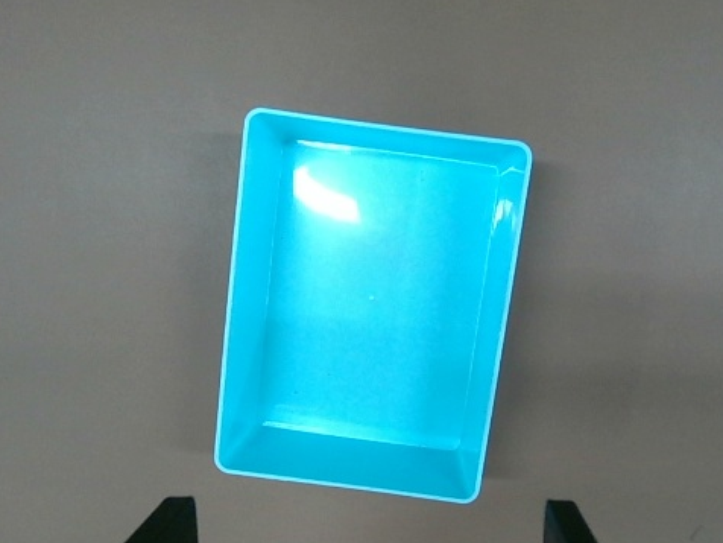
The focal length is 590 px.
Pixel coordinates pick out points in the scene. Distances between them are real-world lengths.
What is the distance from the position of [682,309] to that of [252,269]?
43.4 centimetres

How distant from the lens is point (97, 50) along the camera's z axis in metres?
0.606

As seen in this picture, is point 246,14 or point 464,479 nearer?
point 464,479

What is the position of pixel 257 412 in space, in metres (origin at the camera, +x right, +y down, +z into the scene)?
(-0.108, 0.148, 0.616)

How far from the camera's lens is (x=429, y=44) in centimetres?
58.1

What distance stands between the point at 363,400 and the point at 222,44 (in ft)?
1.248

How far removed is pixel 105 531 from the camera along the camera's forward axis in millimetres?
649

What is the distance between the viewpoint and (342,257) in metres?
0.603

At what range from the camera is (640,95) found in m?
0.568

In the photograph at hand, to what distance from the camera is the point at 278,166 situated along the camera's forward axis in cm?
59.1

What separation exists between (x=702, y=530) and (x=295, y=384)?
1.549 ft

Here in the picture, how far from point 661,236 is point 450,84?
10.28 inches

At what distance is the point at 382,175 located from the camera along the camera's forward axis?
0.594m

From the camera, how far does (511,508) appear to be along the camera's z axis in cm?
61.2

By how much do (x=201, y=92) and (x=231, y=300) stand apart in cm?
22.2

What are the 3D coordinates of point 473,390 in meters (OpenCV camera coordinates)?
(0.113, 0.120, 0.582)

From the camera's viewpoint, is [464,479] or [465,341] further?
[465,341]

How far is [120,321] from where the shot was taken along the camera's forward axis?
62.8 centimetres

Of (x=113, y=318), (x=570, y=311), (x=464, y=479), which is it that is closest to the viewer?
(x=464, y=479)

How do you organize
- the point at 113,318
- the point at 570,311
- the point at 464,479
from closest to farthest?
the point at 464,479
the point at 570,311
the point at 113,318

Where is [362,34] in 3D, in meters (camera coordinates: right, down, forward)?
(0.002, -0.228, 0.585)

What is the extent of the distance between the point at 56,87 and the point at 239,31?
0.620 feet
